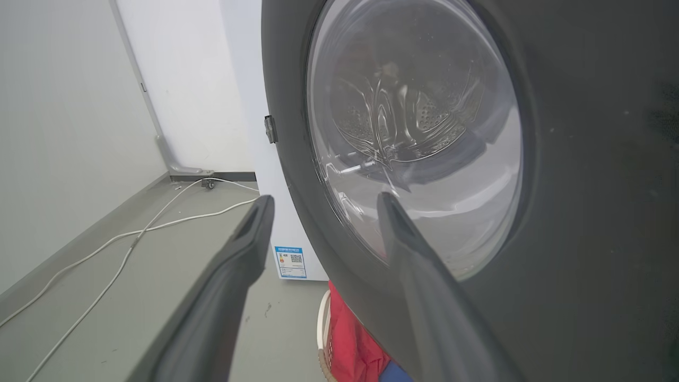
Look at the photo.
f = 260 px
1. For this image, determine the depth of pixel (x=105, y=298). A rough figure will do. Use a full sentence.
Pixel (x=105, y=298) appears at a camera distance of 71 cm.
2. For this image, determine the depth of pixel (x=390, y=366). A rough figure will do. Use a full sentence.
Pixel (x=390, y=366) appears at a camera distance of 45 cm.
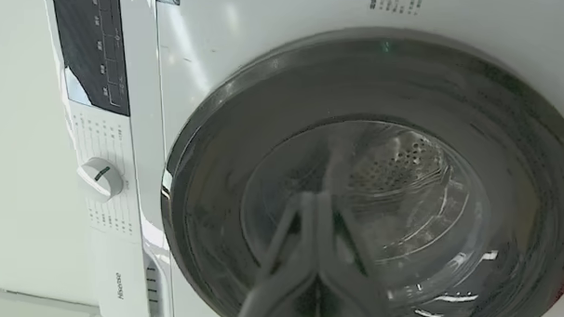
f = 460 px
3. For this image, determine the depth of pixel (x=423, y=314). A rough figure will do. Use a full sentence.
Pixel (x=423, y=314) appears at a camera distance of 60 cm.
4. For this image, determine the depth of pixel (x=455, y=84). A rough figure will do. Use a full sentence.
Pixel (x=455, y=84) appears at a camera distance of 41 cm.
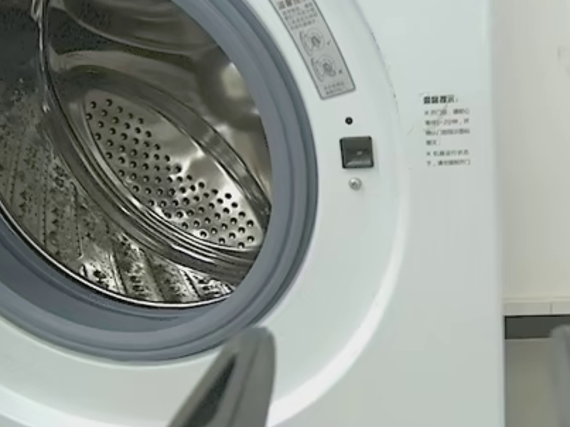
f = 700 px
5. For this image, determine the depth of pixel (x=494, y=385). A rough figure will do. Use a full sentence.
Pixel (x=494, y=385) appears at a camera distance of 50 cm.
6. For this image, determine the depth of pixel (x=285, y=170). A rough figure will do. Use a full sentence.
Pixel (x=285, y=170) appears at a camera distance of 51 cm.
